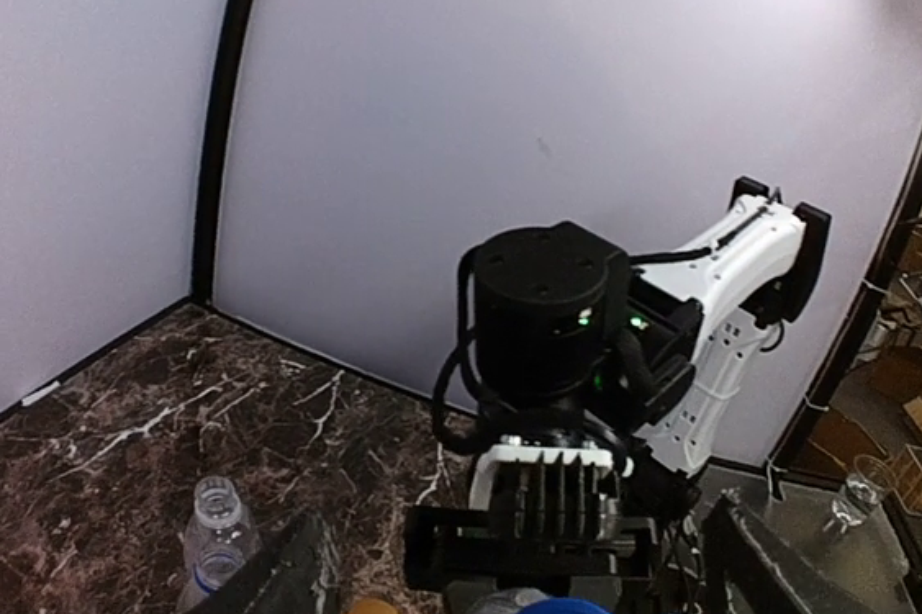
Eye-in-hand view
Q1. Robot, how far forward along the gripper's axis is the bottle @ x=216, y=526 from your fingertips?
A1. 12.9 centimetres.

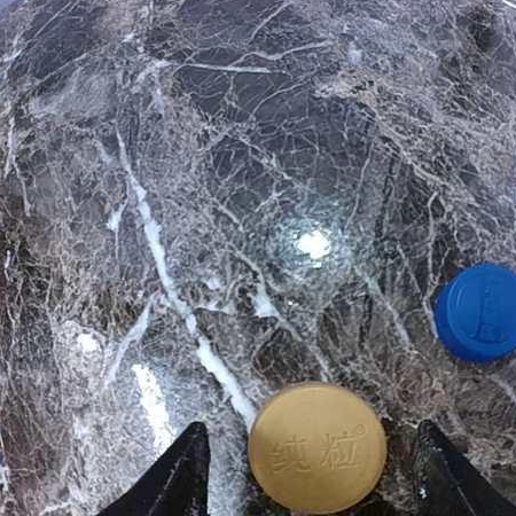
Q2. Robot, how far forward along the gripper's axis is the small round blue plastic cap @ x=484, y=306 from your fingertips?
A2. 2.8 centimetres.

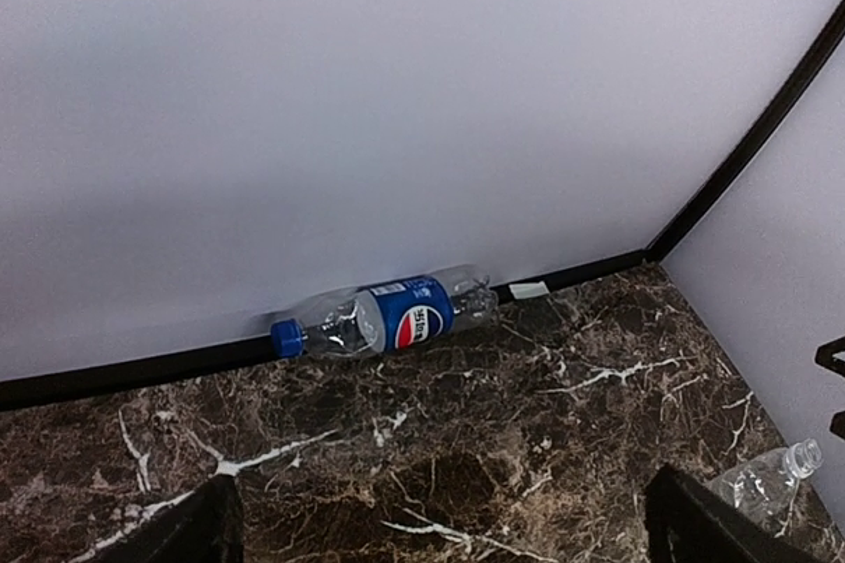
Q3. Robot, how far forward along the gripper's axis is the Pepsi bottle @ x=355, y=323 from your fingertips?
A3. 28.4 centimetres.

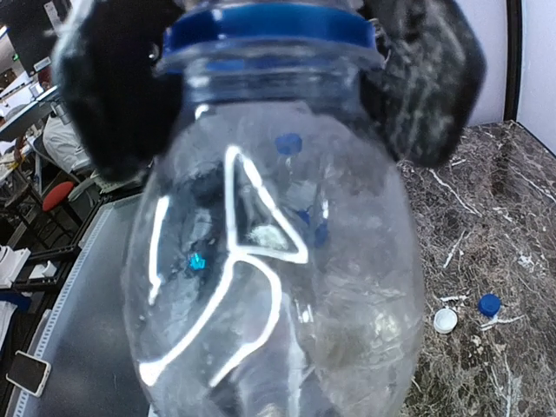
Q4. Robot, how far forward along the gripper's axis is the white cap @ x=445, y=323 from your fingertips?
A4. 16.1 centimetres.

